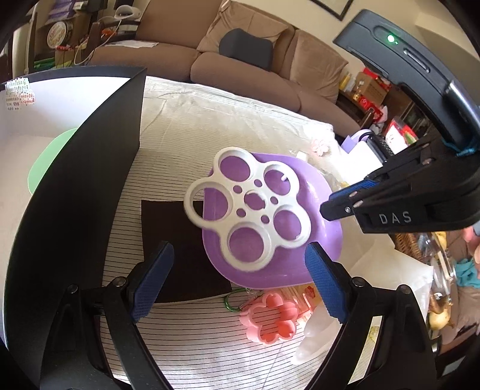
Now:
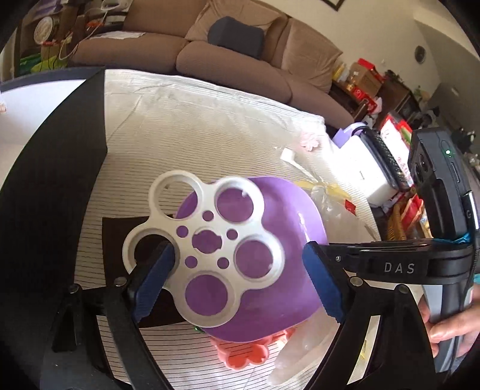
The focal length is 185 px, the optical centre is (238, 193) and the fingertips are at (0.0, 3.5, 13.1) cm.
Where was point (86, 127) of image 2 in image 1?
[126, 122]
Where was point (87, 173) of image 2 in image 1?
[122, 164]
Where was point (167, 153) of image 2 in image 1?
[195, 151]
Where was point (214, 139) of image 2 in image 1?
[236, 142]
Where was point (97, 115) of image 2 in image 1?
[136, 112]
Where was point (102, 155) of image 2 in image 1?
[135, 150]
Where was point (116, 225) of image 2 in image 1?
[154, 207]
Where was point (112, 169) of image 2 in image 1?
[144, 163]
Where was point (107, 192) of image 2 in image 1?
[141, 182]
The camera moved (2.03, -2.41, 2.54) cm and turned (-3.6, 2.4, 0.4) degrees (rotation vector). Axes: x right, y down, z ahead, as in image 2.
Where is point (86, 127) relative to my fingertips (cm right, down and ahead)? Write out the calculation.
Match in image 1: (126, 122)
Lens distortion: too large to triangulate
Estimated depth: about 11.8 cm
Right of the camera: about -13.9 cm
Down from the camera: about -6.0 cm
From the fingertips = (right, down, depth) - fingertips = (-13.9, -6.0, 11.8) - (0.0, 3.5, 13.1) = (-13.9, -9.5, -1.3) cm
Between the fingers? no
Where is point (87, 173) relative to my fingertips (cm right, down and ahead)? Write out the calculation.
Match in image 1: (122, 164)
Lens distortion: too large to triangulate
Estimated depth: about 14.3 cm
Right of the camera: about -15.6 cm
Down from the camera: about -2.1 cm
From the fingertips = (right, down, depth) - fingertips = (-15.6, -2.1, 14.3) - (0.0, 3.5, 13.1) = (-15.6, -5.6, 1.2) cm
Between the fingers? no
